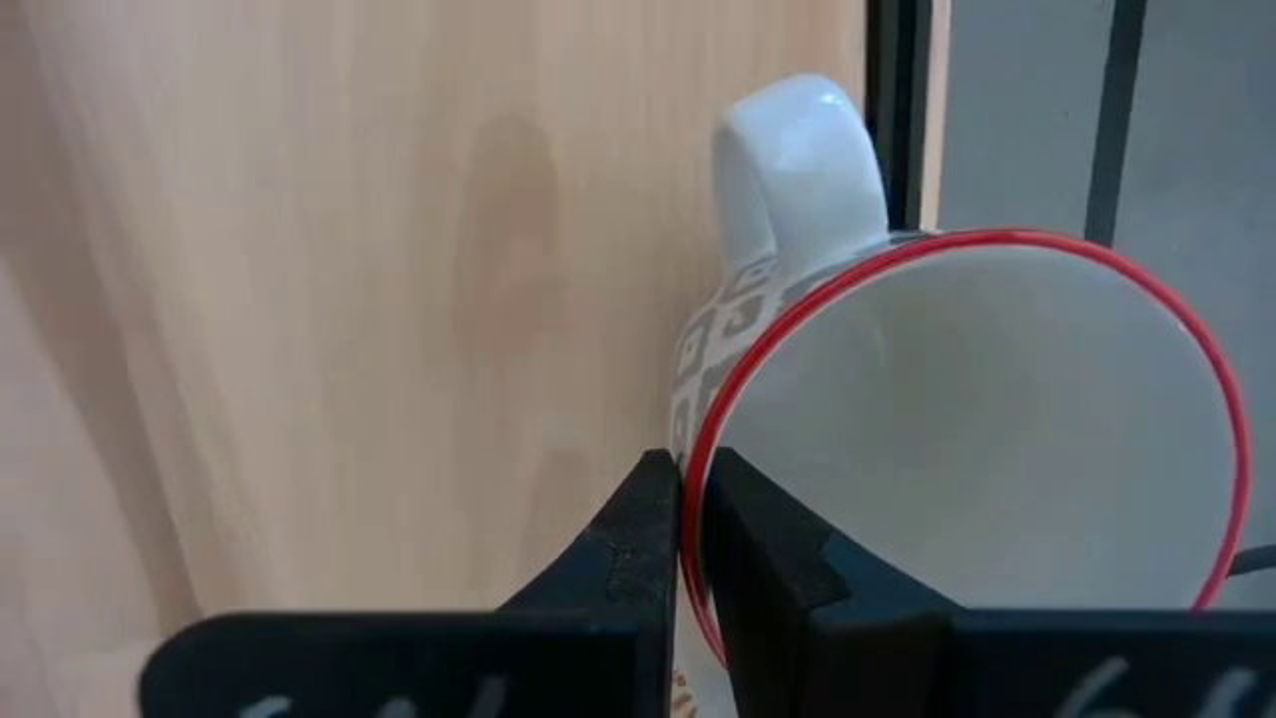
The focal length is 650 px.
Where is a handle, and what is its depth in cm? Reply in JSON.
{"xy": [800, 196], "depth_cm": 10.7}
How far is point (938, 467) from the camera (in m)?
0.129
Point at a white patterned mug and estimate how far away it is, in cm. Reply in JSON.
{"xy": [967, 381], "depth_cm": 12.3}
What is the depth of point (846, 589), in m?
0.061
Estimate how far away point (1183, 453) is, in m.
0.115
